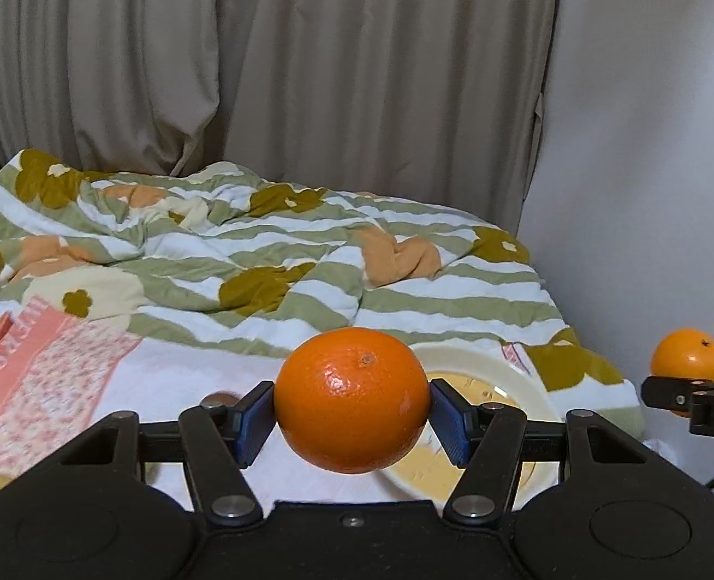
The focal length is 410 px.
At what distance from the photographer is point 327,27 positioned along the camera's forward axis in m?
1.12

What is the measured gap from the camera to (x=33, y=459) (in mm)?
257

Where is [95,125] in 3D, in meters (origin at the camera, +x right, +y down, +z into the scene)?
(-0.903, -0.575, 1.116)

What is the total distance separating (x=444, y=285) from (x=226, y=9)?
1.10m

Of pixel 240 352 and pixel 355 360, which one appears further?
pixel 240 352

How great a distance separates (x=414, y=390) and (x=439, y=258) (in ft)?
2.95

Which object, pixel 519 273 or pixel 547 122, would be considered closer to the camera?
pixel 519 273

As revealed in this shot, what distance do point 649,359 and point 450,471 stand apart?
0.71m

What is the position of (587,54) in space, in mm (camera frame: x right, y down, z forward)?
(687, -705, 922)

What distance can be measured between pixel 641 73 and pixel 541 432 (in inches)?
42.30

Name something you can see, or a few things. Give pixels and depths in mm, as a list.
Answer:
- orange (688, 360): 177 mm

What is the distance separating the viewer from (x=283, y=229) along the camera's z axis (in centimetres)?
104.3

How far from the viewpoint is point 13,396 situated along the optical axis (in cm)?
30.2

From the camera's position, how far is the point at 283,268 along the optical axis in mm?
886

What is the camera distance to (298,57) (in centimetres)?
119.5

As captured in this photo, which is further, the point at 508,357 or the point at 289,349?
the point at 289,349

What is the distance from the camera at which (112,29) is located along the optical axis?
3.096ft

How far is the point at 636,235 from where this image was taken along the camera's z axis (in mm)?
807
